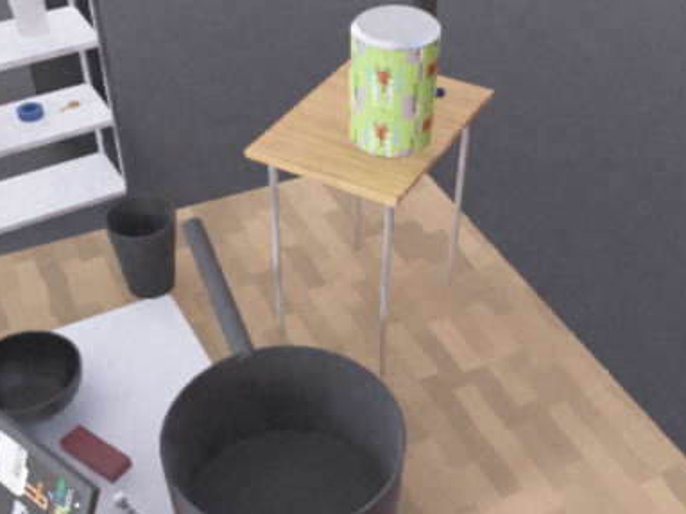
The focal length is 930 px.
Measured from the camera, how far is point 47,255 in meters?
1.096

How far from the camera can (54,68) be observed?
239.9cm

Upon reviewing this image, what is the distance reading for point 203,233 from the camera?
903 millimetres

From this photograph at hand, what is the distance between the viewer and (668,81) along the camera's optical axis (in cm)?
272.6

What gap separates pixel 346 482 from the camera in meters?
0.842

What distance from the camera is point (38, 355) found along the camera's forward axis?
93.8cm

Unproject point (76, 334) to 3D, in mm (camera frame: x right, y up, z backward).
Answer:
(-287, -83, -994)

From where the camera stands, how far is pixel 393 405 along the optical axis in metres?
0.775

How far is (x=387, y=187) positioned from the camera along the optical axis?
793 millimetres

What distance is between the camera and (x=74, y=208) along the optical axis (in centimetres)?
223.7
